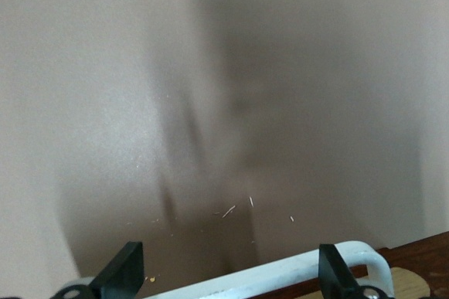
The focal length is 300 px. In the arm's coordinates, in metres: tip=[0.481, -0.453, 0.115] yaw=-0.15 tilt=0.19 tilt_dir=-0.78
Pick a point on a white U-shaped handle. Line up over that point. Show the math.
White U-shaped handle: pixel (255, 280)
Where the gripper would land: (218, 176)
Error right in the picture ≈ 0.011 m
Error up in the picture ≈ -0.010 m
Picture right, in the arm's axes = (cos(yaw), sin(yaw)) = (cos(-0.15), sin(-0.15)) = (0.989, -0.149)
Picture up, in the arm's axes = (-sin(yaw), cos(yaw)) = (0.149, 0.989)
Move = error right × picture right + error up × picture up = 0.011 × (0.989, -0.149) + (-0.010) × (0.149, 0.989) = (0.009, -0.012) m
Target = tip + move = (0.481, -0.453) + (0.009, -0.012) = (0.490, -0.465) m
Length of the move = √(0.009² + (-0.012)²) = 0.015 m
Lined up to begin with (within 0.02 m)? 0.015 < 0.02, so yes
